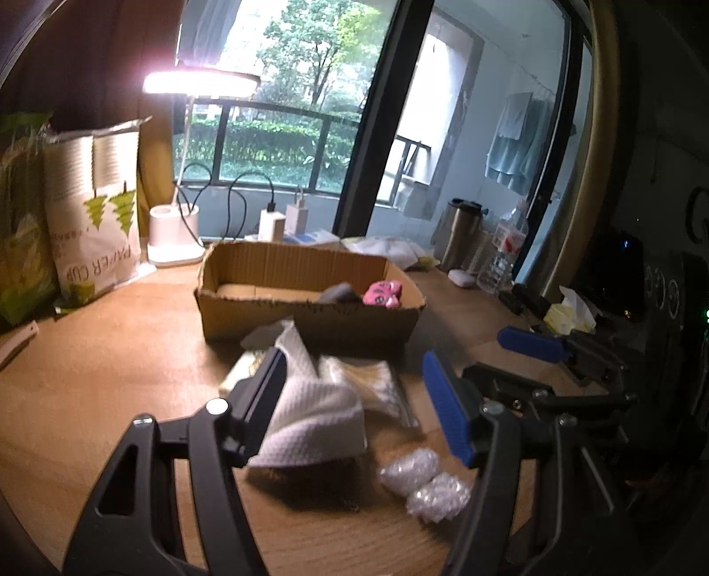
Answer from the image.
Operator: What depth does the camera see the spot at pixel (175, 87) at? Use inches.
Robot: Approx. 8 inches.
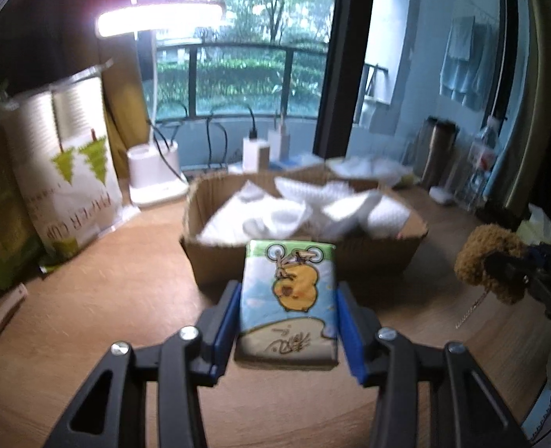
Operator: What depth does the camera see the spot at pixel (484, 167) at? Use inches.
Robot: Approx. 14 inches.
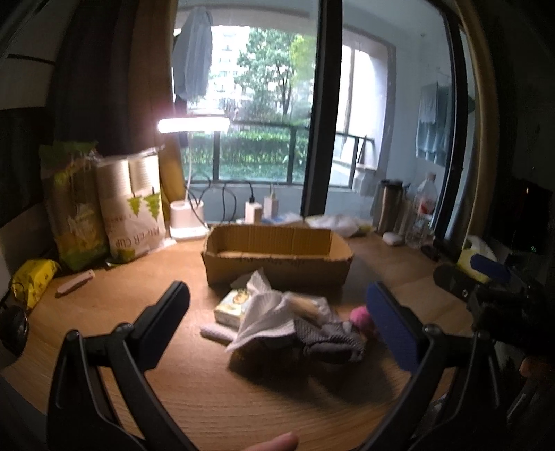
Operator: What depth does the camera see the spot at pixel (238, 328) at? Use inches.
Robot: Approx. 11 inches.
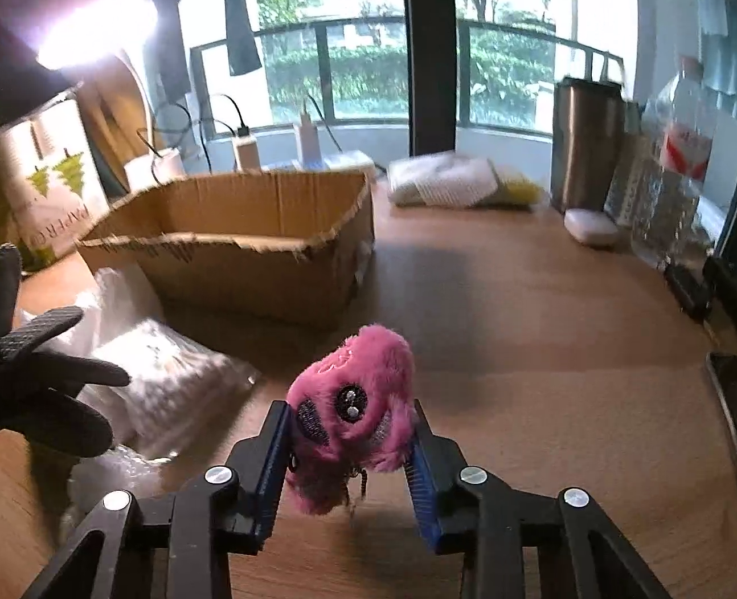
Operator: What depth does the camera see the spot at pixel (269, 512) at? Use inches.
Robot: Approx. 3 inches.
